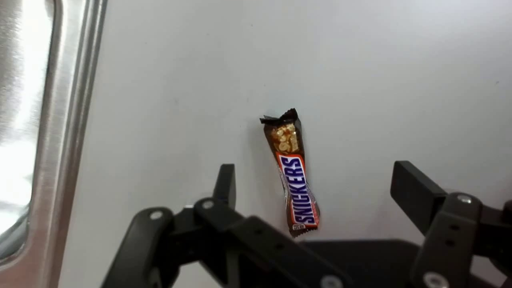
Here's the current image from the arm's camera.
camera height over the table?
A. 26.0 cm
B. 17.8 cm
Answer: A
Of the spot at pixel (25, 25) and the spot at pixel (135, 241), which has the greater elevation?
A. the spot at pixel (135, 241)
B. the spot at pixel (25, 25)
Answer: A
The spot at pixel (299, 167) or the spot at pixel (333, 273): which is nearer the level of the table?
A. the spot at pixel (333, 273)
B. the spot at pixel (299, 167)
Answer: B
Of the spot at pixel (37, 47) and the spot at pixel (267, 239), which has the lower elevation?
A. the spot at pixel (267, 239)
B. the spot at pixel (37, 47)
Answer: B
